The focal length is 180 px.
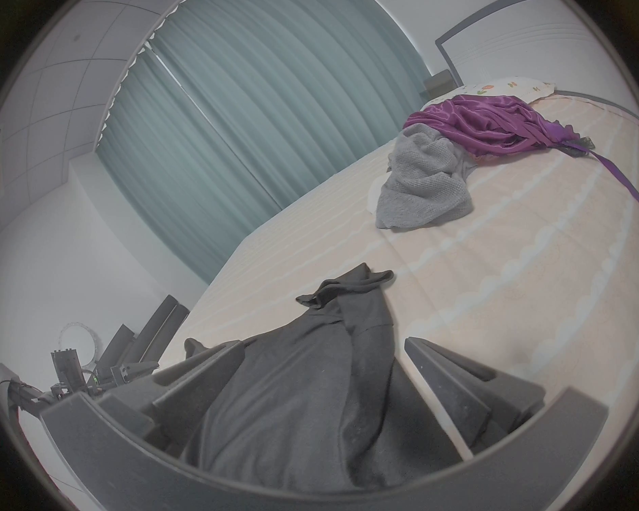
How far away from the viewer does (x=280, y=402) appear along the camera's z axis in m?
0.158

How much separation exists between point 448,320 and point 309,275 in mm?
241

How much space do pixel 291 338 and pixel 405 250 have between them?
7.58 inches

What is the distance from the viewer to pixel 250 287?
0.471 m

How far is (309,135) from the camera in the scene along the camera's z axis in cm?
120.6

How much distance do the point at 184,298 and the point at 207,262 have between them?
0.567 metres

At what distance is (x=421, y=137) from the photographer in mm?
221

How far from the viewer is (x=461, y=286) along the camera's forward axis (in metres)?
0.140

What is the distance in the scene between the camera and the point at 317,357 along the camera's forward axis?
7.07 inches

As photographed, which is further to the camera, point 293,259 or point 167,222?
point 167,222

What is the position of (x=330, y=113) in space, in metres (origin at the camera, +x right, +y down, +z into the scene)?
(0.083, -1.066, 1.104)

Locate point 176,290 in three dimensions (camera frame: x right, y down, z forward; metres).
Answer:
(-1.807, 0.437, 1.836)

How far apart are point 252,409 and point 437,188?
36.9 centimetres

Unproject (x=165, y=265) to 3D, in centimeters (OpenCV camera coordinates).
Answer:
(-196.6, 12.4, 180.1)

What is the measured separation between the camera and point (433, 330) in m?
0.132

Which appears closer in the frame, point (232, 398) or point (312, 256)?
point (232, 398)

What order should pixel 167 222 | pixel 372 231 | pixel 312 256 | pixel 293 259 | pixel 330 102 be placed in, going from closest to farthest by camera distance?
pixel 372 231 < pixel 312 256 < pixel 293 259 < pixel 330 102 < pixel 167 222

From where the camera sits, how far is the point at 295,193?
148.7 cm

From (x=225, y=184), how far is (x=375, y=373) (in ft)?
5.860

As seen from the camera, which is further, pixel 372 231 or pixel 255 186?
pixel 255 186

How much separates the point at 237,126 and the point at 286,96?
46.1cm

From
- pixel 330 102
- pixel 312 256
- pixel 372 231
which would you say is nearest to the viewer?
pixel 372 231

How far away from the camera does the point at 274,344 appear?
0.769 ft
